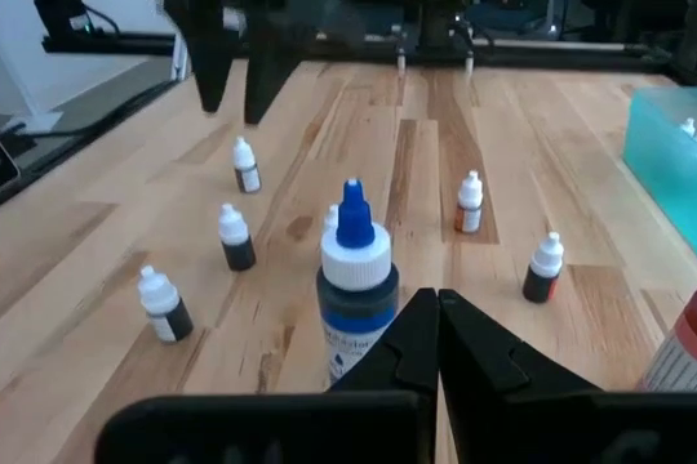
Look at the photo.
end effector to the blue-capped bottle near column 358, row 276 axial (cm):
4.8
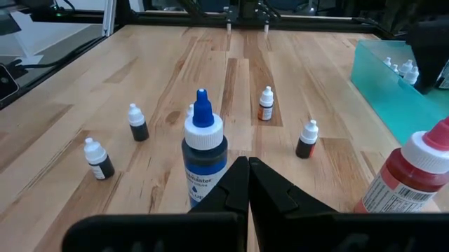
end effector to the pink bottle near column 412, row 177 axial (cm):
3.3
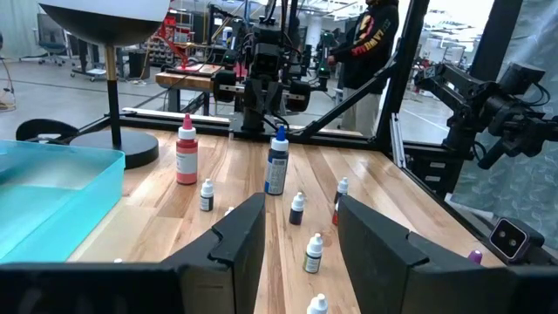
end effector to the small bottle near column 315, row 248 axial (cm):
16.9
